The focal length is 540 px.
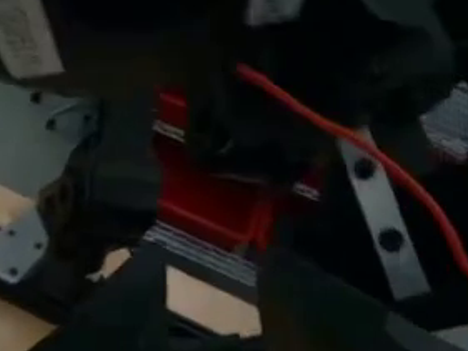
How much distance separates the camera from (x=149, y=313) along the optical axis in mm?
75

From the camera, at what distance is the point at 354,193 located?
158 millimetres

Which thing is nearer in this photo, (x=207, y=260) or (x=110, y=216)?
(x=110, y=216)

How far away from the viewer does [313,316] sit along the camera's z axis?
0.252ft

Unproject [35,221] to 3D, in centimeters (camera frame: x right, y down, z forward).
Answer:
(-20.7, 4.9, 54.1)

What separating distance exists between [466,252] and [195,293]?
474 mm

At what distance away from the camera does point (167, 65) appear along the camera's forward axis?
0.09 metres

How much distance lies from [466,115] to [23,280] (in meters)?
1.90

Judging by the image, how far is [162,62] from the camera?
3.66 inches

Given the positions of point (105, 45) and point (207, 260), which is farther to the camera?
point (207, 260)

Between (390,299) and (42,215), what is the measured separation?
36.7cm

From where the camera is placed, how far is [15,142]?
8.244 ft

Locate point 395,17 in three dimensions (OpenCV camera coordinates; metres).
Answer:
(0.038, -0.038, 0.136)

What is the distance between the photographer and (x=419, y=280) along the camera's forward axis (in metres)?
0.15

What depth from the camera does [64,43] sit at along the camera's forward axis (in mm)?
84

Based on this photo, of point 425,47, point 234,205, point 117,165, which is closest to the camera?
point 425,47

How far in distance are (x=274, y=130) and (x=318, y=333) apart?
0.09 meters
